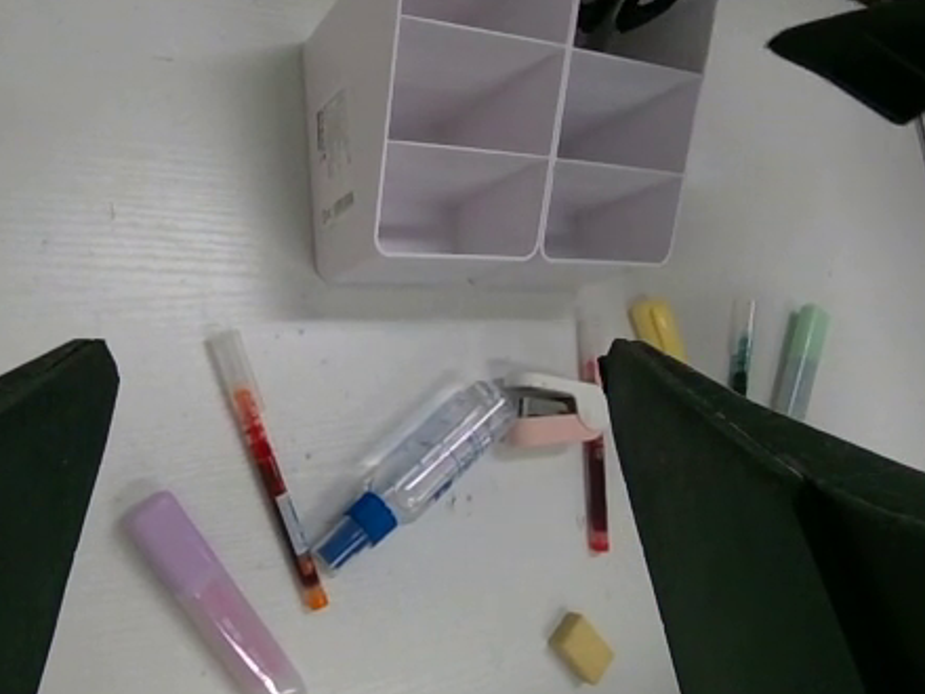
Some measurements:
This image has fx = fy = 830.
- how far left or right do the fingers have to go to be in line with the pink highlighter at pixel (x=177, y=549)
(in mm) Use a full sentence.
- The sideways correction needed to align the end effector with the pink highlighter at pixel (x=177, y=549) is 87 millimeters to the left.
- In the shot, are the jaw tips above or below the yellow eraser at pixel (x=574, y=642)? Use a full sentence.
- In the shot, the jaw tips are above the yellow eraser at pixel (x=574, y=642).
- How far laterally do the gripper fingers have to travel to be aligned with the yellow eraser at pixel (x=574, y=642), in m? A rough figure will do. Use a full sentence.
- To line the gripper up with the yellow eraser at pixel (x=574, y=642), it needs to move 0.11 meters to the right.
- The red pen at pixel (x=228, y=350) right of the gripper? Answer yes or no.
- No
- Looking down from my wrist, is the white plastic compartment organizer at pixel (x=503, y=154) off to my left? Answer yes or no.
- No
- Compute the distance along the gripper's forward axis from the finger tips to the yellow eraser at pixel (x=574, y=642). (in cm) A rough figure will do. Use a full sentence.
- To be level with the yellow eraser at pixel (x=574, y=642), the gripper must still advance 4 centimeters.
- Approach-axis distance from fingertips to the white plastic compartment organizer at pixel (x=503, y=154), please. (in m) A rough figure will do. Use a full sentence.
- Ignoring sideways offset, the white plastic compartment organizer at pixel (x=503, y=154) is ahead of the fingertips along the gripper's axis by 0.21 meters.
